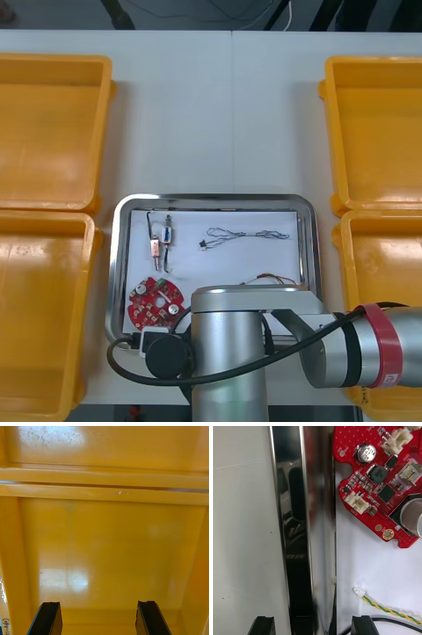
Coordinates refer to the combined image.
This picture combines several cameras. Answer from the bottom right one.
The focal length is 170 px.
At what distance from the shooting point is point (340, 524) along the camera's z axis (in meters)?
0.09

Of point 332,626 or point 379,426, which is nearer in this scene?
point 379,426

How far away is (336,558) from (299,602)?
0.04 meters

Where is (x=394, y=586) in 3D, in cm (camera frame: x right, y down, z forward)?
(4.6, 3.3, 10.2)

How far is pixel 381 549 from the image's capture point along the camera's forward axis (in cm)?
9.6

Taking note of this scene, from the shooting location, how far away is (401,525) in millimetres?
85

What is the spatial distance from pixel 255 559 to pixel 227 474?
0.05 metres

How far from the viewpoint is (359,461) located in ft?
0.24

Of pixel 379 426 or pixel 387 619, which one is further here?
pixel 387 619

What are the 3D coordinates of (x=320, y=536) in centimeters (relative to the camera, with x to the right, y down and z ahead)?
(0.1, 0.3, 7.6)

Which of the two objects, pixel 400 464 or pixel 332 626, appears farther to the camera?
pixel 332 626

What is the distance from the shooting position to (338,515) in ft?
0.30

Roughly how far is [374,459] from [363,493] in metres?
0.01

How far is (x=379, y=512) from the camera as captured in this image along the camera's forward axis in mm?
83

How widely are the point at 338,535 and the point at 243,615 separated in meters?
0.09

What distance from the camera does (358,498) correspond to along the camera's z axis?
7.2 cm

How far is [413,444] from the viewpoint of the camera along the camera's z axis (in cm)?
7.3
